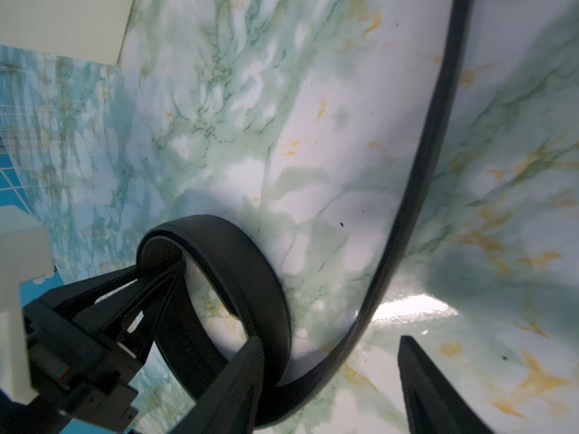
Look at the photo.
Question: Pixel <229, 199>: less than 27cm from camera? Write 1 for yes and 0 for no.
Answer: 1

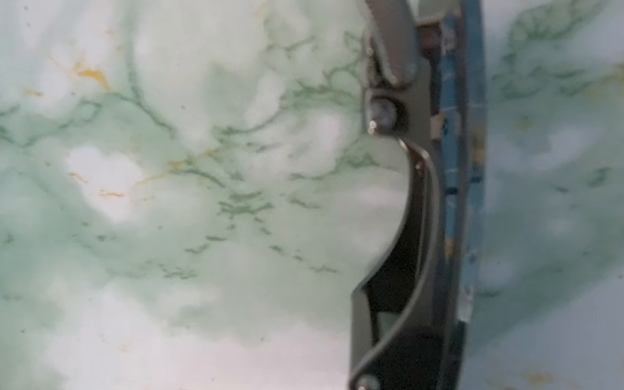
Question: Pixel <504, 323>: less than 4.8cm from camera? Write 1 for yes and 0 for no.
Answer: 0

